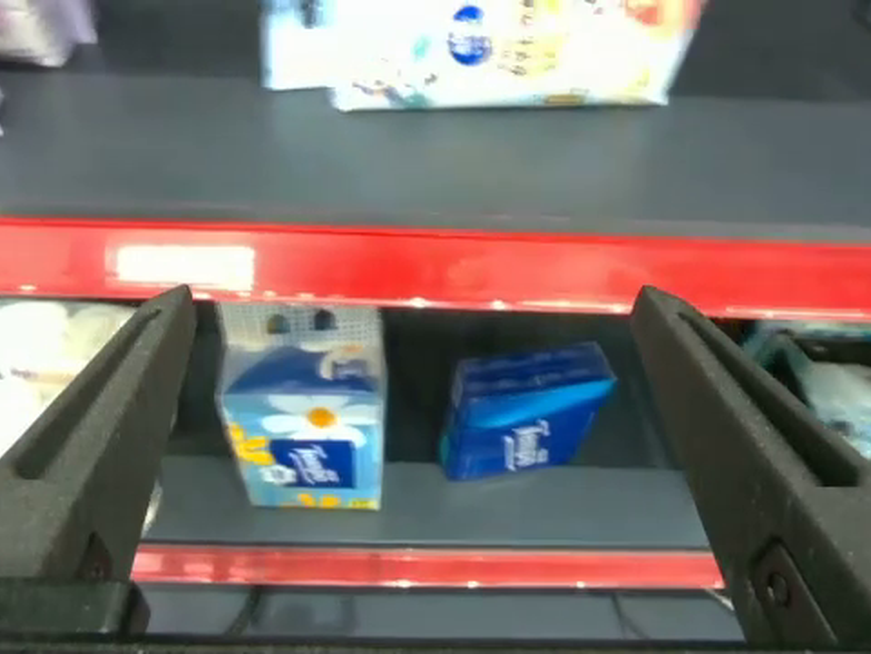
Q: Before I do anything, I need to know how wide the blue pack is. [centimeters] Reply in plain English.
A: Around 15.4 centimeters across.
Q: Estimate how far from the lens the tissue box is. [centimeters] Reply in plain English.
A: The depth is 51.4 centimeters.
